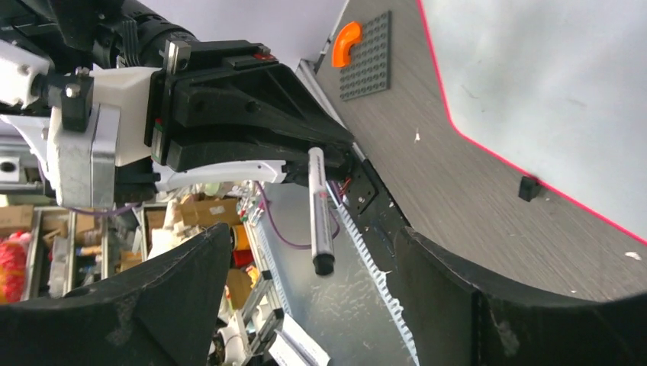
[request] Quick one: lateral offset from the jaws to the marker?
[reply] 3 mm right
